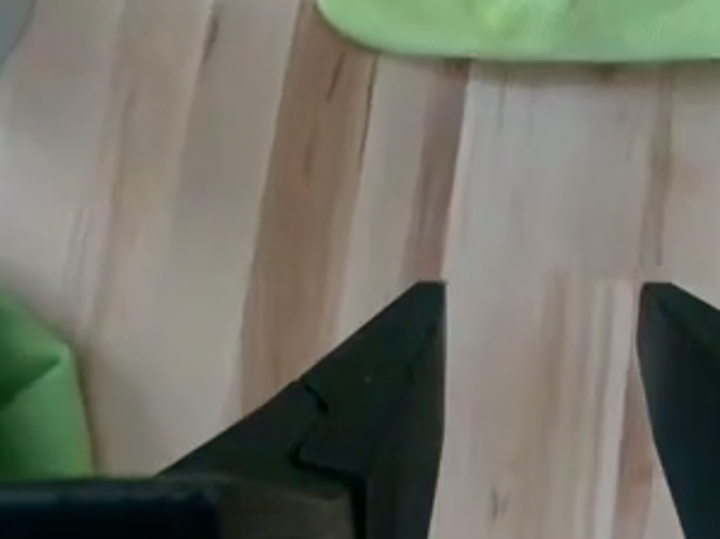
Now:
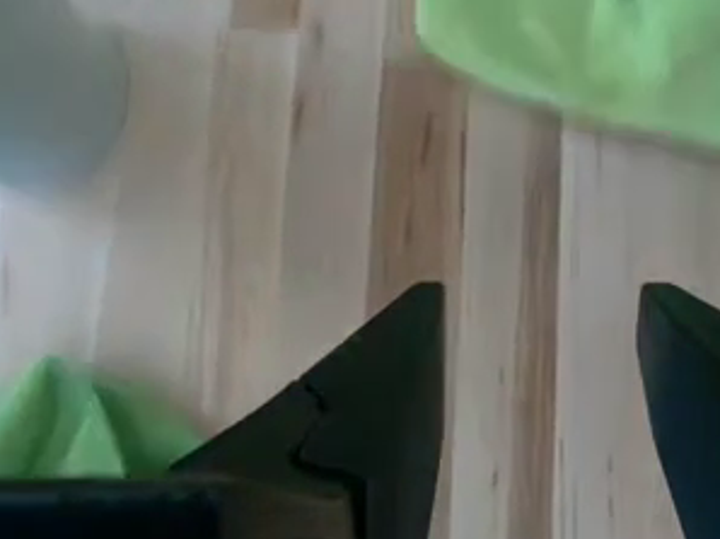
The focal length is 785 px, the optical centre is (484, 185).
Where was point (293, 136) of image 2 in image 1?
[202, 61]
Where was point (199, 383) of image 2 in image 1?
[78, 292]
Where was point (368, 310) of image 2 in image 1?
[258, 238]
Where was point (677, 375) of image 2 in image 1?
on the gripper
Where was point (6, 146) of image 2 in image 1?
out of view
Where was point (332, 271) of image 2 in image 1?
[226, 197]
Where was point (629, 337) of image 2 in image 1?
[508, 285]
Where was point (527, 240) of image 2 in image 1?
[422, 185]
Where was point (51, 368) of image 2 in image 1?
out of view
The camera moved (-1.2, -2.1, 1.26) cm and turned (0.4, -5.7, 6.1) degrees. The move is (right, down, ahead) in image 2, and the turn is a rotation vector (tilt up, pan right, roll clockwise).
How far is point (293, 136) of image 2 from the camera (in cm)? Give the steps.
Same point in image 1: (202, 61)
Lens distortion: small
Corrected for the turn = (202, 61) rotated by (-0.4, 5.7, -6.1) degrees = (277, 96)
Shift in y = 96 - 136 = -40 px
Pixels from centre = 96 - 185 = -89 px
Depth = (focal length * move down - pixels from centre * move ahead) / shift = (785 * (-2.1) - (-89) * 1.26) / (-40) = (-1648.5 - (-112.14)) / (-40) = -1536.36 / (-40) = 38.4 cm
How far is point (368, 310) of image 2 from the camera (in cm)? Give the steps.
Same point in image 1: (258, 238)
Lens distortion: small
Corrected for the turn = (258, 238) rotated by (-0.4, 5.7, -6.1) degrees = (347, 261)
Shift in y = 261 - 310 = -49 px
Pixels from centre = 261 - 185 = 76 px
Depth = (focal length * move down - pixels from centre * move ahead) / shift = (785 * (-2.1) - 76 * 1.26) / (-49) = (-1648.5 - 95.76) / (-49) = -1744.26 / (-49) = 35.6 cm
